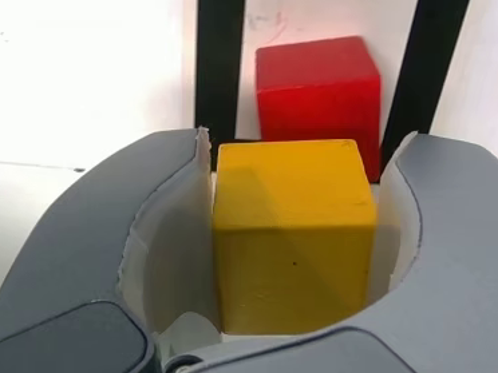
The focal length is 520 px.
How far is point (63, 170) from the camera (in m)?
0.242
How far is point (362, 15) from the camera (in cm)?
19.1
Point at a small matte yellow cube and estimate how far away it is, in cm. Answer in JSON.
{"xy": [263, 261], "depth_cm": 13.1}
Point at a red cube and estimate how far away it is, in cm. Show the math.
Location: (316, 87)
Edge pixels: (259, 108), (379, 108)
Span in pixels = 379 - 259 = 120 px
Actual span: about 3.9 cm
Distance from the camera = focal length * actual span / span in pixels = 520 * 3.9 / 120 = 16.9 cm
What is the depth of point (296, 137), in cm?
17.8
